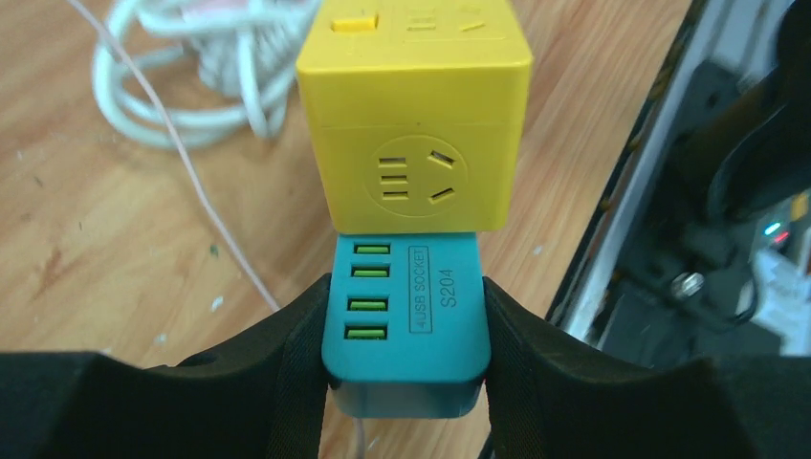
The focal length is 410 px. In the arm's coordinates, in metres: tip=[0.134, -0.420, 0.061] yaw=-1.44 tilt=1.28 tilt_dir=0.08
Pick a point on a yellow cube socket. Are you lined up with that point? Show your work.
Yellow cube socket: pixel (415, 66)
Where the gripper would land if lowered straight down: (410, 285)
Gap right in the picture ≈ -0.011 m
Gap up in the picture ≈ 0.029 m
Picture right, in the arm's axes = (cos(yaw), sin(yaw)) = (cos(-1.44), sin(-1.44)) = (0.130, -0.991)
Picture up, in the arm's axes = (-sin(yaw), cos(yaw)) = (0.991, 0.130)
Move = gap right × picture right + gap up × picture up = -0.011 × (0.130, -0.991) + 0.029 × (0.991, 0.130) = (0.027, 0.015) m
Target = tip + move = (0.134, -0.420) + (0.027, 0.015) = (0.161, -0.405) m
Length of the move = √(0.027² + 0.015²) = 0.031 m
Lined up (within 0.02 m)? 0.031 ≥ 0.02, so no
